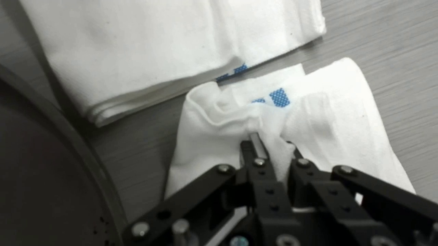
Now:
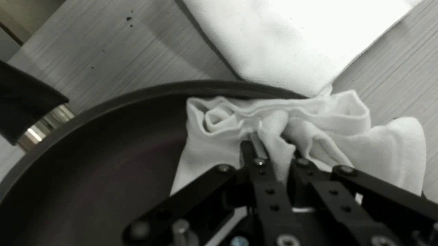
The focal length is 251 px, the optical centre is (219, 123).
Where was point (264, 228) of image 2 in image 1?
on the gripper
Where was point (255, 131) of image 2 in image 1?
moved
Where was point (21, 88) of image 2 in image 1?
out of view
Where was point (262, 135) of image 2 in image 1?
moved
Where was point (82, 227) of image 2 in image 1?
out of view
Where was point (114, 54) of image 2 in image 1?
out of view
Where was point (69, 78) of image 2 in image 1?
out of view
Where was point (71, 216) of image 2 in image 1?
out of view
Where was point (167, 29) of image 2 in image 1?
out of view
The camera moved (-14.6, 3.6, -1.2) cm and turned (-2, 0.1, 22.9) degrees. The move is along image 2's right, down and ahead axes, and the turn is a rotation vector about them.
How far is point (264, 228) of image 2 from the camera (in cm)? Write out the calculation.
Same point in image 1: it moves with the camera, so can't triangulate
Depth by eye ≈ 7.8 cm
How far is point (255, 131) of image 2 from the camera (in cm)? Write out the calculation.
Same point in image 1: it moved, so can't triangulate
Depth by eye ≈ 16.9 cm
